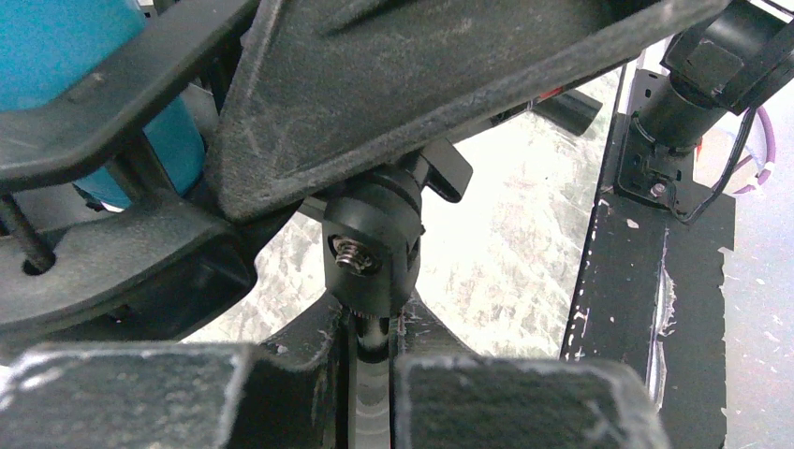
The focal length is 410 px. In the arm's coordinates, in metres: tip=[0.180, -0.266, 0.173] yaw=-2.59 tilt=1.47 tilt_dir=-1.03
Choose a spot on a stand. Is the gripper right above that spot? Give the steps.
Stand: pixel (372, 245)
Where the gripper would land: (379, 274)
Offset right in the picture ≈ -0.003 m
Offset up in the picture ≈ -0.029 m, after correcting for the viewing angle (in raw pixels, the point is above the landing spot)
Picture right, in the arm's axes = (cos(yaw), sin(yaw)) = (cos(-2.59), sin(-2.59)) = (-0.852, -0.524)
Picture up, in the arm's axes = (-sin(yaw), cos(yaw)) = (0.524, -0.852)
Move = offset right × picture right + offset up × picture up = -0.003 × (-0.852, -0.524) + (-0.029) × (0.524, -0.852) = (-0.013, 0.026) m
Goal = tip + move = (0.180, -0.266) + (-0.013, 0.026) = (0.167, -0.240) m
Length of the move = √((-0.013)² + 0.026²) = 0.029 m
Lined up (within 0.02 m)? 0.029 ≥ 0.02, so no
